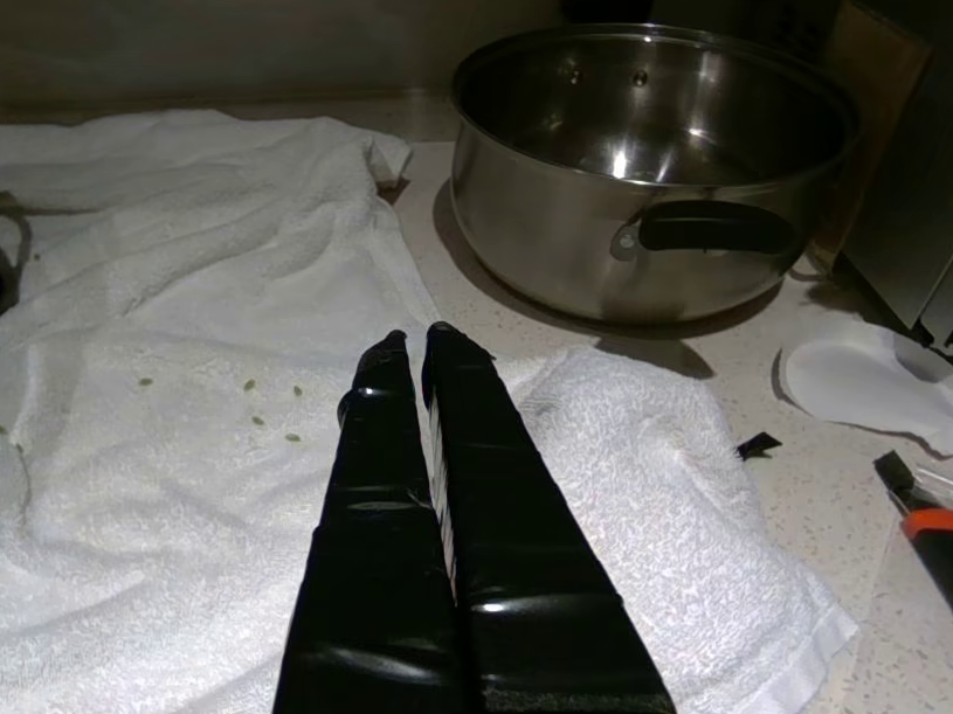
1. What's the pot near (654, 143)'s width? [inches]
Maybe 8.7 in.
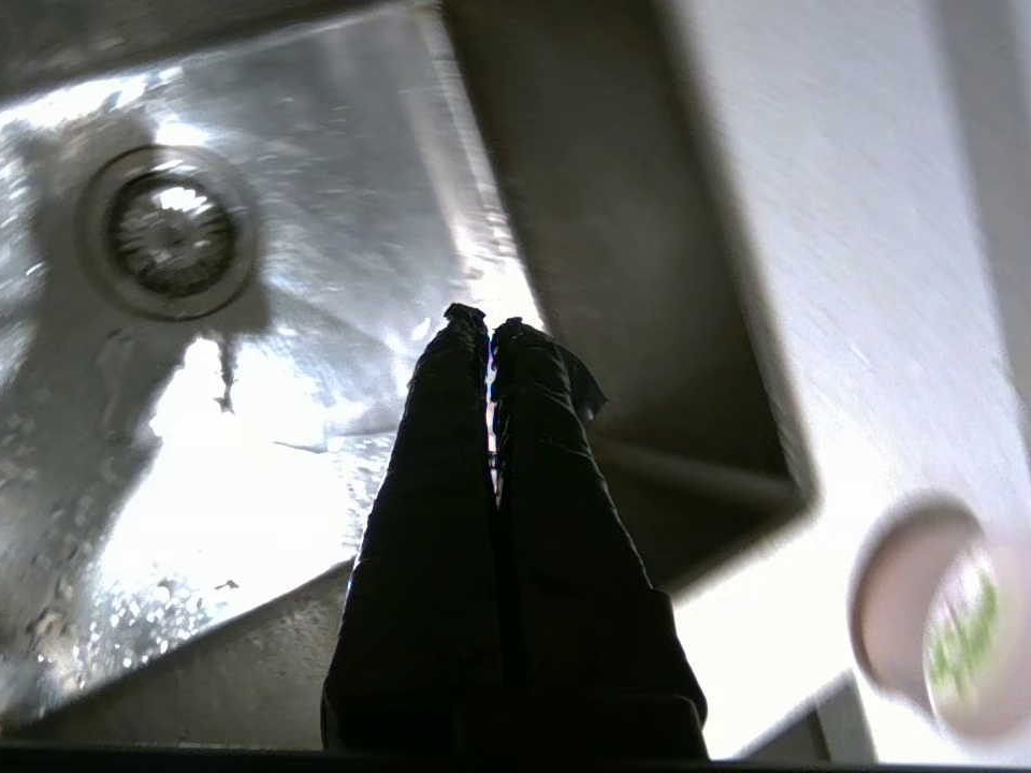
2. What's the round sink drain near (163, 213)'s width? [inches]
Maybe 4.4 in.
